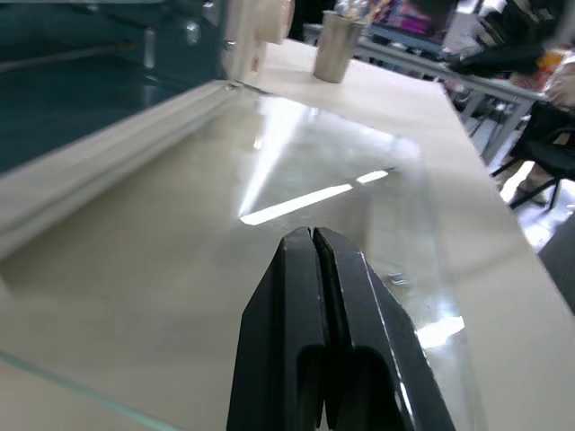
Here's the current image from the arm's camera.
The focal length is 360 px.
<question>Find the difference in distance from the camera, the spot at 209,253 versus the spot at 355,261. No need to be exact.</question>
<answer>The camera's distance to the spot at 209,253 is greater than its distance to the spot at 355,261 by 106 millimetres.</answer>
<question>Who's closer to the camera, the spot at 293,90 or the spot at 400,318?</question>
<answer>Looking at the spot at 293,90 and the spot at 400,318, what sits nearer the lens is the spot at 400,318.</answer>
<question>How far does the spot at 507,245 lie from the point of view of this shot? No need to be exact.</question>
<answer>As far as I can tell, the spot at 507,245 is 265 millimetres from the camera.</answer>
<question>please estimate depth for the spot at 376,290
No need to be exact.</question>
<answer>The spot at 376,290 is at a depth of 69 millimetres.</answer>
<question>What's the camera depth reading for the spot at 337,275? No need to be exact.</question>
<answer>The spot at 337,275 has a depth from the camera of 70 millimetres.</answer>
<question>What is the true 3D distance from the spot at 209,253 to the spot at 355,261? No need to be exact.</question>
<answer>Measured in 3D, the distance from the spot at 209,253 to the spot at 355,261 is 120 millimetres.</answer>
